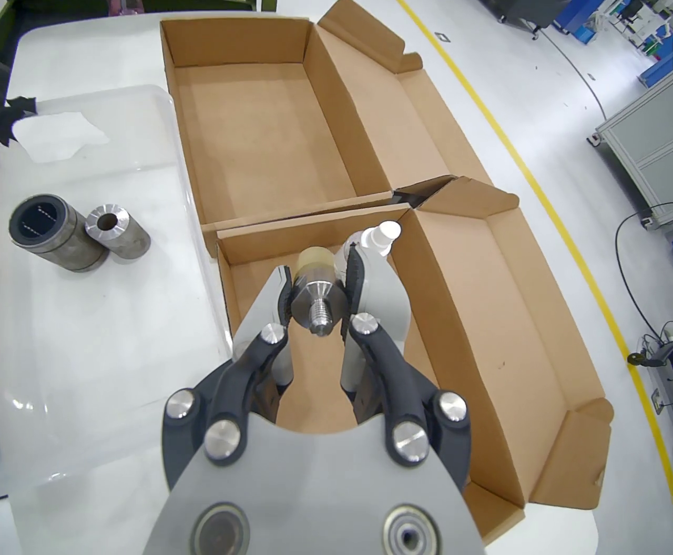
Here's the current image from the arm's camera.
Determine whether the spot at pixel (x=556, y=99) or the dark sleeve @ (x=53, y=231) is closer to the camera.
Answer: The dark sleeve @ (x=53, y=231)
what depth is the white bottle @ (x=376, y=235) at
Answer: Roughly 7.5 inches
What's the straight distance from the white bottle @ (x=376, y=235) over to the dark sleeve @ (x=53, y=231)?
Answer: Roughly 10.6 inches
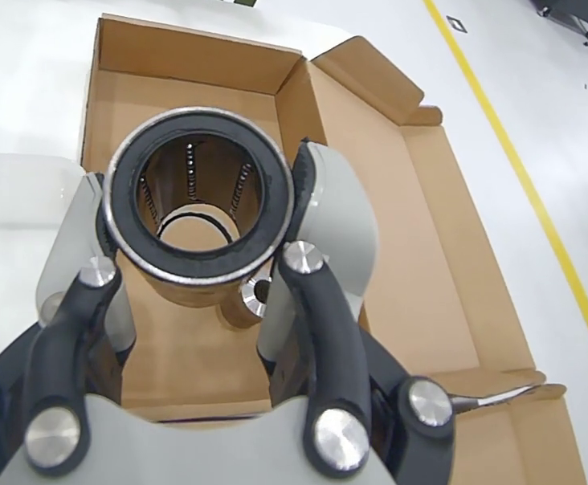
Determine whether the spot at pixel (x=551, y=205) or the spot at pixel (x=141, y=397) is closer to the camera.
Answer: The spot at pixel (x=141, y=397)
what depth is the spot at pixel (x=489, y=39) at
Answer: Roughly 89.9 inches
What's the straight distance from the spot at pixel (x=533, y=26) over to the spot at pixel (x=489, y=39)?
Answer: Roughly 30.6 inches
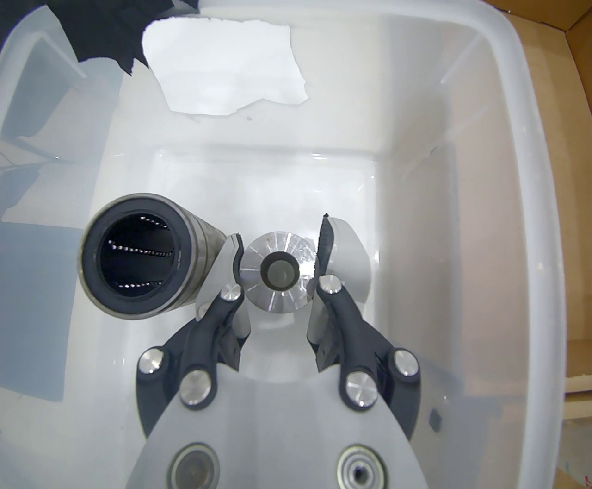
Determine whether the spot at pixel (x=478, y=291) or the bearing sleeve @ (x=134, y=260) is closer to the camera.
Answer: The spot at pixel (x=478, y=291)
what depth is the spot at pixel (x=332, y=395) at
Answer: Roughly 2.2 inches
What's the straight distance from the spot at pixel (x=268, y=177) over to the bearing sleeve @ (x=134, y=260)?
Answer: Roughly 4.0 inches
